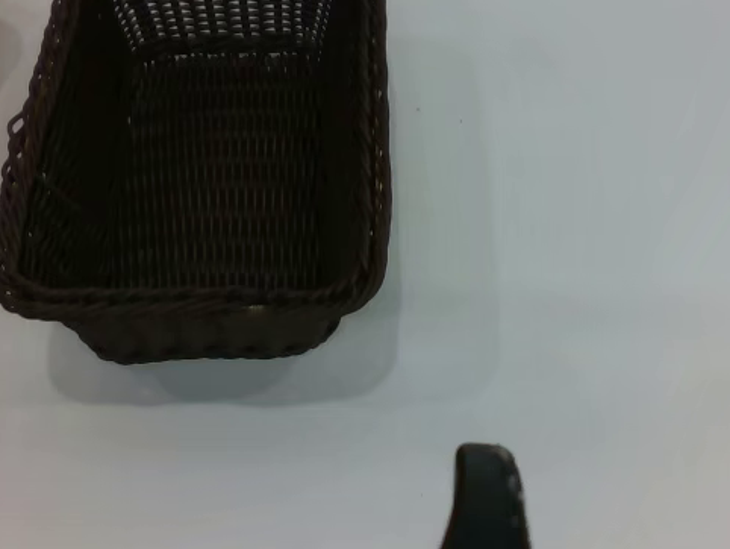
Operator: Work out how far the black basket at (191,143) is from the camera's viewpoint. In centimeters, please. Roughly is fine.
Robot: It's 63cm away.
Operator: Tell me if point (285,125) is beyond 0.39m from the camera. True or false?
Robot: true
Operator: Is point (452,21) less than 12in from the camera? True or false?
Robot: false
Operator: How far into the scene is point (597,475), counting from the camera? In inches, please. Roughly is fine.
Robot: The camera is 20in from point (597,475).
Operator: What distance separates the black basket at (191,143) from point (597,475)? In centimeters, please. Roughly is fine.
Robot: roughly 34cm
